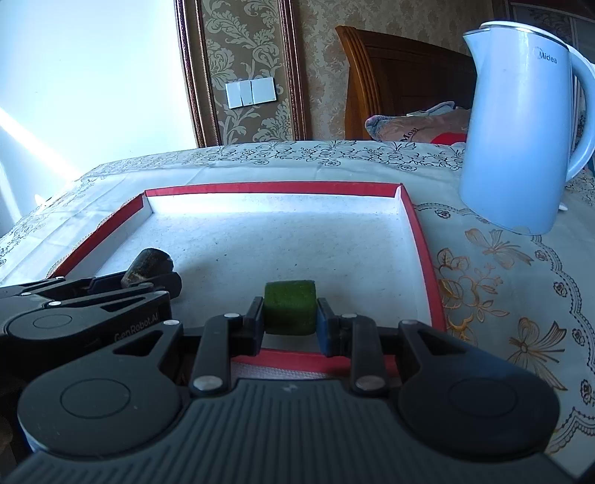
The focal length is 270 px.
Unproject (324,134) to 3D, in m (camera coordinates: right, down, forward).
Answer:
(0.150, -0.429, 1.116)

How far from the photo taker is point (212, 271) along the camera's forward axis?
233 millimetres

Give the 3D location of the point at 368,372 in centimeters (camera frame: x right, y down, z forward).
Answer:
(2.0, 3.4, 6.0)

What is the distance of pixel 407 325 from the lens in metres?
0.08

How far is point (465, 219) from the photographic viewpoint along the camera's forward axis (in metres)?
0.26

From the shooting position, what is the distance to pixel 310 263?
22.8cm

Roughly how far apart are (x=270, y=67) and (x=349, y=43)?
1.209ft

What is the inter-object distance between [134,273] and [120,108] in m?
0.82

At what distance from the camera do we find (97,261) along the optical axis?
250 millimetres

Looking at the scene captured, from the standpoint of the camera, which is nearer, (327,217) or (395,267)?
(395,267)

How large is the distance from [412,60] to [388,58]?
194mm

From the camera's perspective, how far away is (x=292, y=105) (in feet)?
3.10

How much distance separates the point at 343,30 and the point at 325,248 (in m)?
1.09

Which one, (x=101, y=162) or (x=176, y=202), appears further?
(x=101, y=162)

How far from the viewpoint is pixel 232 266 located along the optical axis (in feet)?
0.78

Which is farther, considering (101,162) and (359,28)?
(359,28)

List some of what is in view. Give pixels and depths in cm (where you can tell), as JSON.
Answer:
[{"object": "light blue electric kettle", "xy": [521, 130]}, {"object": "patterned tablecloth", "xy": [501, 298], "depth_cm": 16.6}]

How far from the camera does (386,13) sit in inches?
38.21
